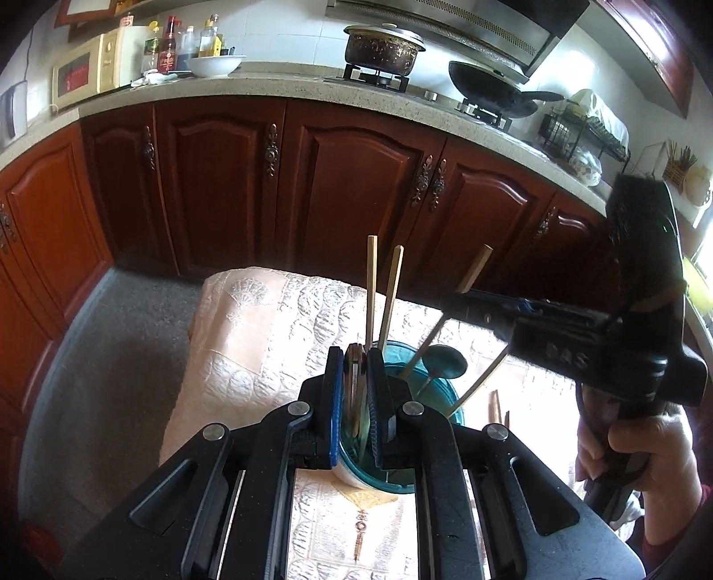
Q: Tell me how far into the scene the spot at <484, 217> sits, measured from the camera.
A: 0.723 meters
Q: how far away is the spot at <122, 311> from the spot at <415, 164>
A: 1.183 meters
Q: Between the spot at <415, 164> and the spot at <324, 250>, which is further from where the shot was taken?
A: the spot at <324, 250>
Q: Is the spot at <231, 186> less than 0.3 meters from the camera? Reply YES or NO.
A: NO
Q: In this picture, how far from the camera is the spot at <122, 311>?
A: 0.824 meters
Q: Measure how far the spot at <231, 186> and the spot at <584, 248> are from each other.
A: 1.228 meters
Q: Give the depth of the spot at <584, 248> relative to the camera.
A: 0.752 meters
